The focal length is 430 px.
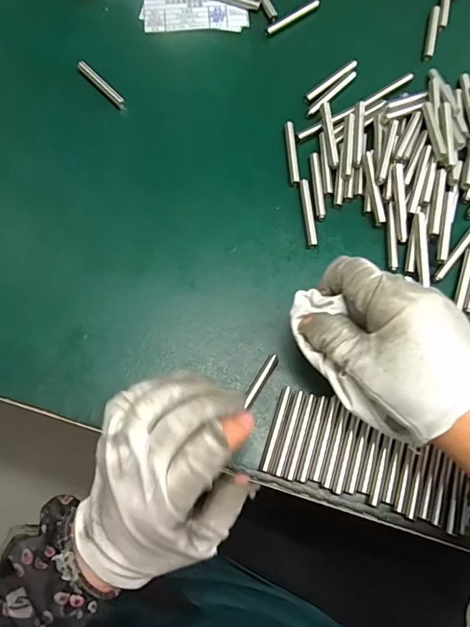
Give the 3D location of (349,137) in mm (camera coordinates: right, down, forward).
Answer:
(92, -140, 355)

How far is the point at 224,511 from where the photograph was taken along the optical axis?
0.784ft

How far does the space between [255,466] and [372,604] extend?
0.965ft

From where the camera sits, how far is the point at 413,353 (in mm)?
212

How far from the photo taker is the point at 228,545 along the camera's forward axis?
20.09 inches

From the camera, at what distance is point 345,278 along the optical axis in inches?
9.40

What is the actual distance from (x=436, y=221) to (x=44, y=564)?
349 millimetres

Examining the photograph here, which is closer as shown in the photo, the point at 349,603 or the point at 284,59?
the point at 284,59

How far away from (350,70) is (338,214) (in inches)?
5.57

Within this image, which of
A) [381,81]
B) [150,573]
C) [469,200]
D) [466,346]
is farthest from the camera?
[381,81]

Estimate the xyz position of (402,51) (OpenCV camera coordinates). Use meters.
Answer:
(0.148, -0.230, 0.395)

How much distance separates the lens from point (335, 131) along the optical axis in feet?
1.179

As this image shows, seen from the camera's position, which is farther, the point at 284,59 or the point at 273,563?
the point at 273,563

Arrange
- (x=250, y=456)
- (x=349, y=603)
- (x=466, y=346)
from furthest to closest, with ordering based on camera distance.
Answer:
(x=349, y=603) → (x=250, y=456) → (x=466, y=346)

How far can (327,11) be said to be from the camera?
1.353 ft

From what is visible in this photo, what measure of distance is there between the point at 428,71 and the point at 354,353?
29.4 centimetres

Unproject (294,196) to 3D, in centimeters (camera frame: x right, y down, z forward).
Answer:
(4.7, -9.2, 34.9)

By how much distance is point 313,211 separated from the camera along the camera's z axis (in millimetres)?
340

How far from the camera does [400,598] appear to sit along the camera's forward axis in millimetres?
425

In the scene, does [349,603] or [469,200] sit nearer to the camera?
[469,200]

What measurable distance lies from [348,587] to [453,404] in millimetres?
365

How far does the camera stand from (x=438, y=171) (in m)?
0.340

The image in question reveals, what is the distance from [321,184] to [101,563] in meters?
0.307
